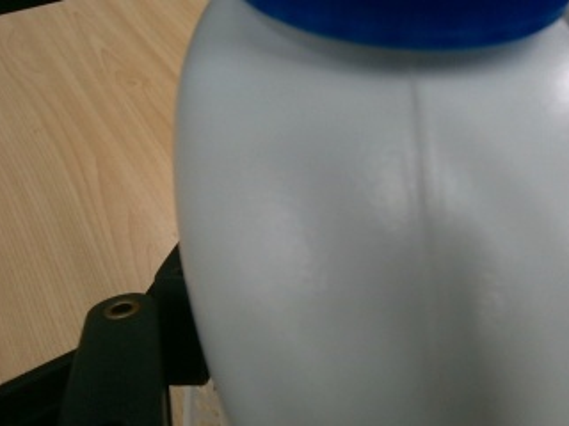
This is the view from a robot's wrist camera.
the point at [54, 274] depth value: 25.7 centimeters
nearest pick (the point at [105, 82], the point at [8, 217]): the point at [8, 217]
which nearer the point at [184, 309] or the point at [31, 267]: the point at [184, 309]
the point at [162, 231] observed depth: 27.7 centimeters
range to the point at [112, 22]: 41.5 centimeters
